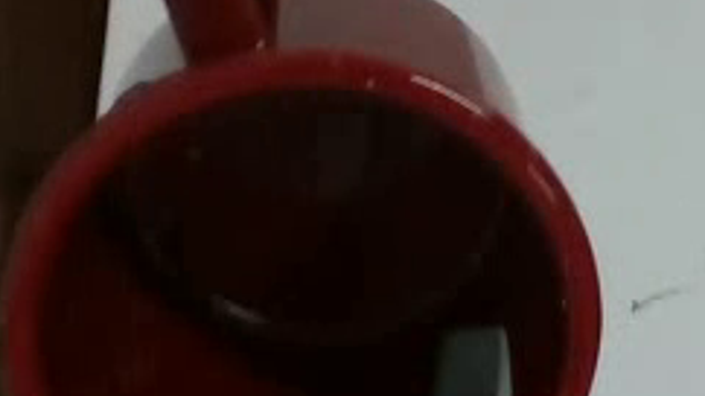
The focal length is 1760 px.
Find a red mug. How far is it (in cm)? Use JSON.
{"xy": [243, 269], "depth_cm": 35.6}
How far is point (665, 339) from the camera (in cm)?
59.8
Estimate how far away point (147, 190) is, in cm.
34.4
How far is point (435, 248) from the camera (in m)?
0.356
